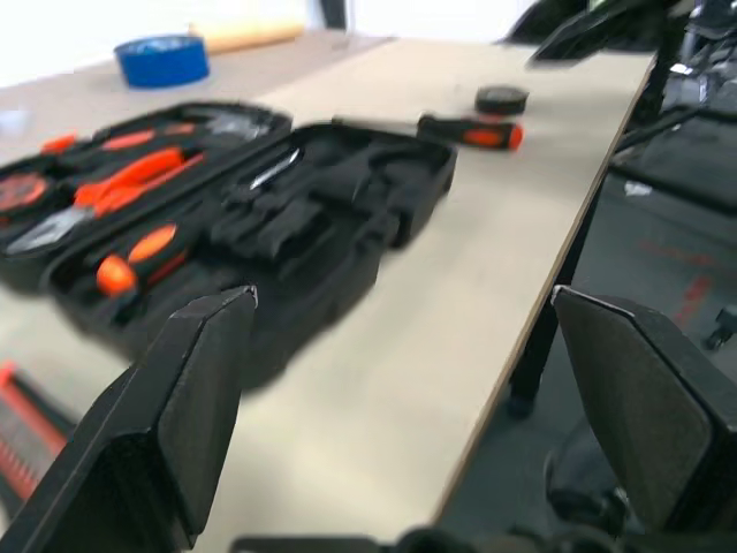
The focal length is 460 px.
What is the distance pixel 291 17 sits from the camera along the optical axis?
2.555ft

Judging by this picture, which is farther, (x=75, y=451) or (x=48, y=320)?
(x=48, y=320)

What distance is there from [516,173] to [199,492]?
0.33 m

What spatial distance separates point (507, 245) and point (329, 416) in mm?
151

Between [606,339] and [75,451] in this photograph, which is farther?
[606,339]

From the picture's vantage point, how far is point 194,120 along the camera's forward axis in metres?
0.41

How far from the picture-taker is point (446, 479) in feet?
0.52

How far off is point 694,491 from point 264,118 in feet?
1.32

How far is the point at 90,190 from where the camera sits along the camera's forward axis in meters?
0.29

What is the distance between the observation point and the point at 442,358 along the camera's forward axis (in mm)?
201

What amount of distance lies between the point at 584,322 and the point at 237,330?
0.229ft

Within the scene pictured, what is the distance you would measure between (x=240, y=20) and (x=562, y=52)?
0.57 meters

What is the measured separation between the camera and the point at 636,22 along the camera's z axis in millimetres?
356

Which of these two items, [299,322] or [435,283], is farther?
[435,283]

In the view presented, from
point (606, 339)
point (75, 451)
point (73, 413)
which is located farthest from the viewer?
point (73, 413)

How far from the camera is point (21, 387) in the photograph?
18.3cm

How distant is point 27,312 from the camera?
0.766ft

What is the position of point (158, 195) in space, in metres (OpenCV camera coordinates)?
(-0.126, -0.050, 0.273)

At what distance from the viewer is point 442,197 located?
1.040ft

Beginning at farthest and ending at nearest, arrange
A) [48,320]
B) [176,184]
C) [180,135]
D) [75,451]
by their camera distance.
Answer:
[180,135] → [176,184] → [48,320] → [75,451]

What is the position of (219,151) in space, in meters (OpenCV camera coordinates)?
(-0.103, -0.088, 0.317)

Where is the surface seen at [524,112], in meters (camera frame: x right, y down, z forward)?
(0.155, -0.164, 0.448)

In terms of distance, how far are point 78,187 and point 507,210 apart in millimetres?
286
